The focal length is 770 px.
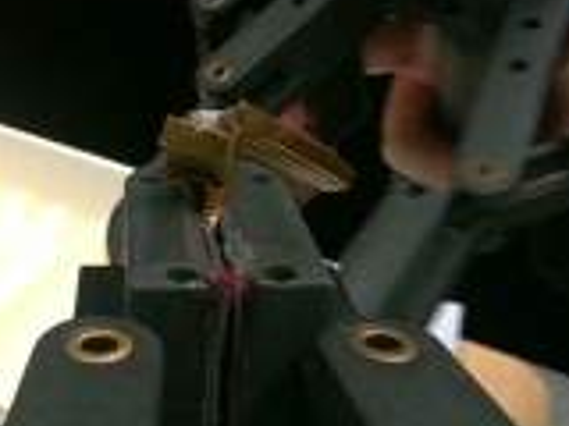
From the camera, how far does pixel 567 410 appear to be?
148.0 cm

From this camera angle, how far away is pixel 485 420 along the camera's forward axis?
0.217 ft

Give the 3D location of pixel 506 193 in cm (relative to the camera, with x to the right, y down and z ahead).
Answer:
(3.7, -0.3, 14.3)

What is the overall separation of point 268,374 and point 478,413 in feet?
0.07

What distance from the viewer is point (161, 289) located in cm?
7.7

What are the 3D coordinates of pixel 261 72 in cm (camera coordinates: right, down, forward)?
(-0.6, -3.1, 17.2)

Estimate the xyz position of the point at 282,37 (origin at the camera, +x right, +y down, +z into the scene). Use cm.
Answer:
(-0.1, -3.9, 17.3)

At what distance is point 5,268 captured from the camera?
35.5cm

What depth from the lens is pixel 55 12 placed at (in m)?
0.98

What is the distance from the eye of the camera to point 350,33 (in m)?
0.19

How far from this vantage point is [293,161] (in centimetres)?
12.2

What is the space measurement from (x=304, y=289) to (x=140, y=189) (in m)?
0.03

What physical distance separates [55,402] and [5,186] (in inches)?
14.85

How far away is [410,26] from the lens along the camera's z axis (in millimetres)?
217

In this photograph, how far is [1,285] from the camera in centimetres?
34.4
